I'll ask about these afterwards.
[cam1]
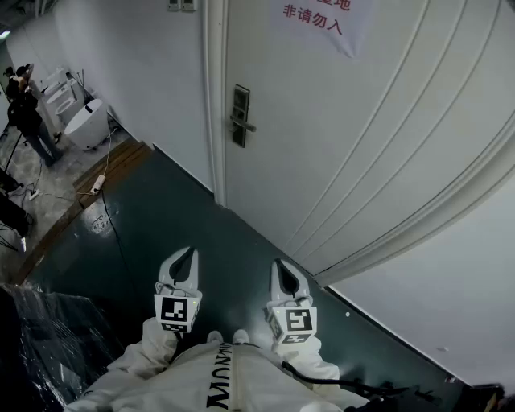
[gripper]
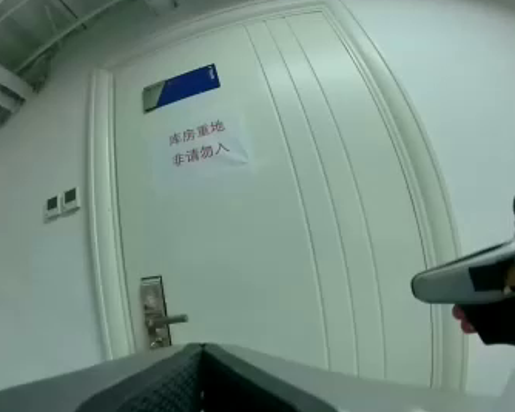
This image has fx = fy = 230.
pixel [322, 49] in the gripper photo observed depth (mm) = 746
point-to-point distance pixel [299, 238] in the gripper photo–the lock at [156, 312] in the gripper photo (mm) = 457
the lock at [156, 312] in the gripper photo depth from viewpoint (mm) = 582
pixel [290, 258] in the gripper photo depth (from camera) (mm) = 607
